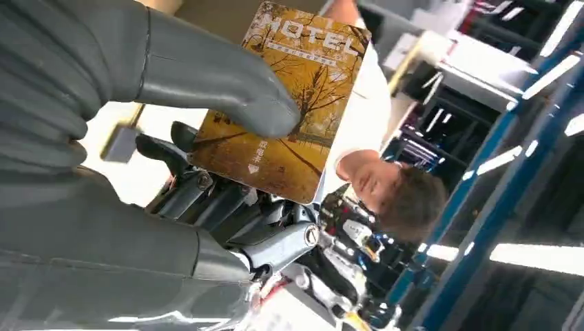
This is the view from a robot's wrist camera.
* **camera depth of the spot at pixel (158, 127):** 0.536 m
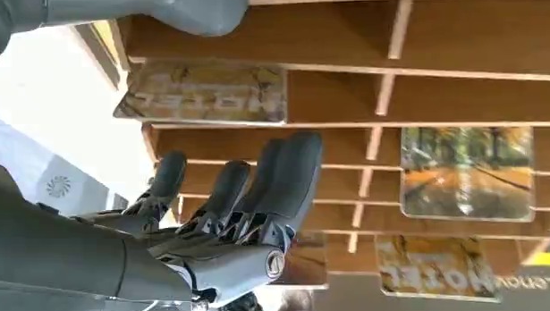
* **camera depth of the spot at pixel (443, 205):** 0.176 m
